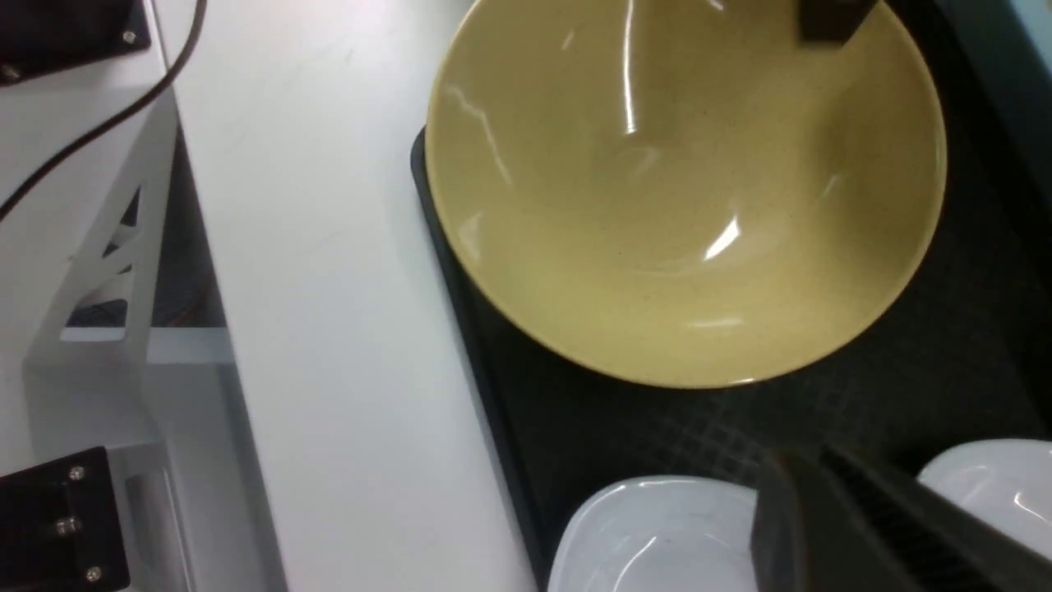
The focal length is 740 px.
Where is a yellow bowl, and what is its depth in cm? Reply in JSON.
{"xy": [688, 165], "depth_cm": 39.1}
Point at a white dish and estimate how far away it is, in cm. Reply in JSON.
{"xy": [655, 539], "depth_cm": 35.0}
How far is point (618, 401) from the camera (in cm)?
37.1
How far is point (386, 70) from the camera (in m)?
0.418
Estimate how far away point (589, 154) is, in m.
0.387
